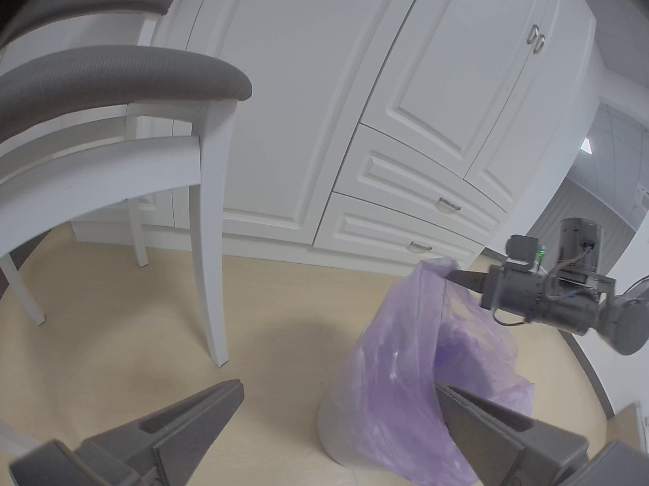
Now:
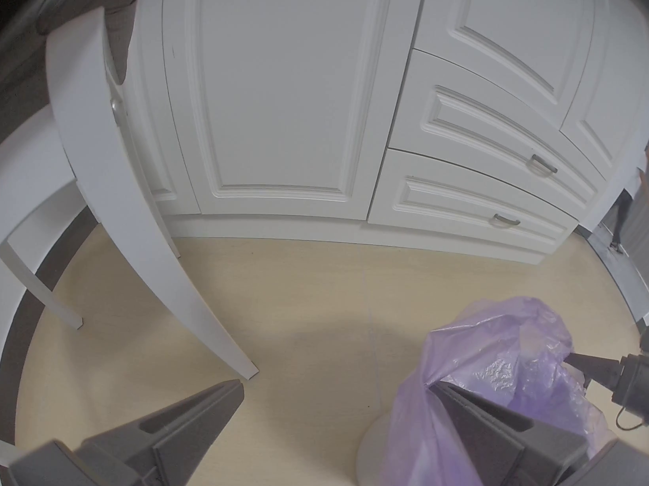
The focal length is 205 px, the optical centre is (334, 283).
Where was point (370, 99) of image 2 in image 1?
[325, 156]
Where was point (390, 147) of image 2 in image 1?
[334, 191]
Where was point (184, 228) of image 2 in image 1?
[154, 239]
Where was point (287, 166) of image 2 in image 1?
[256, 197]
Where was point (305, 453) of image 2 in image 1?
[273, 425]
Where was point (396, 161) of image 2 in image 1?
[338, 201]
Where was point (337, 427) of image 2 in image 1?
[297, 402]
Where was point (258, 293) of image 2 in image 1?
[223, 298]
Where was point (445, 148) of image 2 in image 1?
[373, 193]
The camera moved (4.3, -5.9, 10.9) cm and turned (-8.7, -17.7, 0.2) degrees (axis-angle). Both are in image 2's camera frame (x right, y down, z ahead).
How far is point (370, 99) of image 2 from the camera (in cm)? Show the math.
In image 1: (325, 156)
Lens distortion: too large to triangulate
Depth by eye: about 26.3 cm
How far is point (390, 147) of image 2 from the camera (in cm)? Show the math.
In image 1: (334, 191)
Lens distortion: too large to triangulate
Depth by eye: about 33.2 cm
